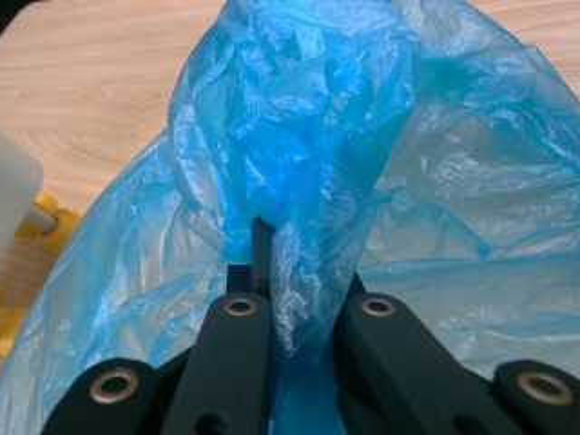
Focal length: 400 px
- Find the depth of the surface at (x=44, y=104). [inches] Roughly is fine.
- Maybe 16 inches.
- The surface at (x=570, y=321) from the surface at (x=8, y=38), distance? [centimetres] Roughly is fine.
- It's about 69 centimetres.
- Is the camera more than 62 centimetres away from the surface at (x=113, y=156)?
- Nope
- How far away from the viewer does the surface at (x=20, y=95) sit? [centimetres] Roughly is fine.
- The depth is 43 centimetres.
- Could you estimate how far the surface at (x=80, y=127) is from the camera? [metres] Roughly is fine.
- Around 0.36 metres.
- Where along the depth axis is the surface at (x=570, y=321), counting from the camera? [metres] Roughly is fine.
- Maybe 0.18 metres.
